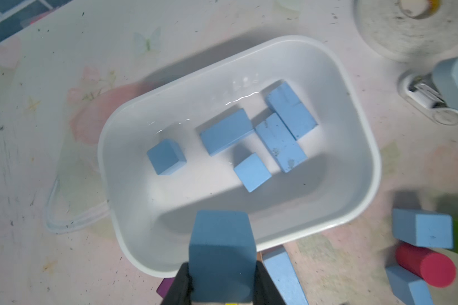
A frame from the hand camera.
<question>Can you estimate how wide the white tray actually is?</question>
<answer>0.167 metres</answer>
<question>In the real world, how long is the white tray?</question>
<answer>0.245 metres</answer>
<question>Is it the blue block @ (222, 243) or the white tray that's closer to the camera?</question>
<answer>The blue block</answer>
